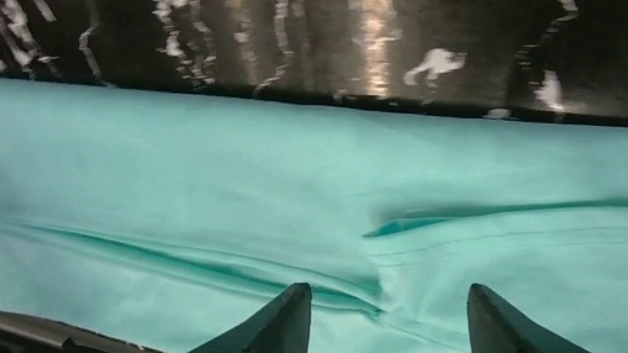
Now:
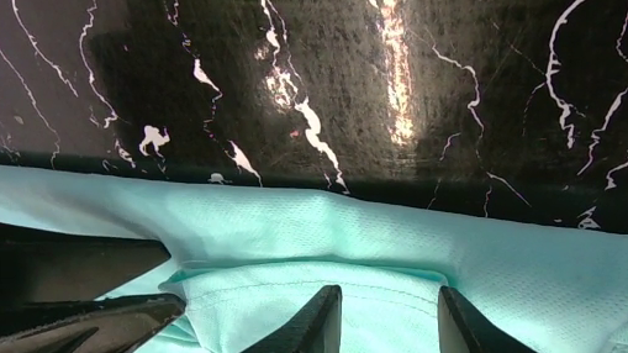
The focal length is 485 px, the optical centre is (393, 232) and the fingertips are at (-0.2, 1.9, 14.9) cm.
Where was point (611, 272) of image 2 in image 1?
out of view
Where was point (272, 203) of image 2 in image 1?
[570, 141]
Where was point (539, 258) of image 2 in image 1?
out of view
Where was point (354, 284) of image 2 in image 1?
out of view
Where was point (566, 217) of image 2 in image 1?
out of view
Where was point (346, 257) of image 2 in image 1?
out of view
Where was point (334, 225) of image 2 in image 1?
out of view
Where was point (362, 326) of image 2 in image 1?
out of view
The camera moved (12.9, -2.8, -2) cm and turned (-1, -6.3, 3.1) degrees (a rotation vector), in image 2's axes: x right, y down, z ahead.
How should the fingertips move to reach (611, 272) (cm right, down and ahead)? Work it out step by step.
Match in image 1: out of view, so can't triangulate
Depth ~ 13.8 cm
Right of the camera = (x - centre x) * depth / focal length = (611 - 393) * 13.8 / 485 = 6.2 cm
Down from the camera = (y - centre y) * depth / focal length = (272 - 232) * 13.8 / 485 = 1.1 cm
Offset = (right, down, depth) - fingertips = (6.2, 1.1, 13.8) - (-0.2, 1.9, 14.9) = (6.4, -0.8, -1.1) cm
If I closed now, would that point be between the fingertips? no
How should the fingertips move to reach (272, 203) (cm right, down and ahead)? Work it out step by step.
Match in image 1: (570, 141)
Lens distortion: small
Without the rotation = (570, 141) rotated by (1, 6.3, -3.1) degrees = (628, 116)
Shift in x = 628 - 272 = 356 px
Pixels from centre = 628 - 393 = 235 px
Depth = (focal length * move right - pixels from centre * move ahead) / shift = (485 * 12.9 - 235 * (-2)) / 356 = (6256.5 - (-470)) / 356 = 6726.5 / 356 = 18.9 cm
Right of the camera = (x - centre x) * depth / focal length = (272 - 393) * 18.9 / 485 = -4.7 cm
Down from the camera = (y - centre y) * depth / focal length = (203 - 232) * 18.9 / 485 = -1.1 cm
Offset = (right, down, depth) - fingertips = (-4.7, -1.1, 18.9) - (-0.2, 1.9, 14.9) = (-4.5, -3.0, 4.0) cm
If I closed now, would that point be between the fingertips? no
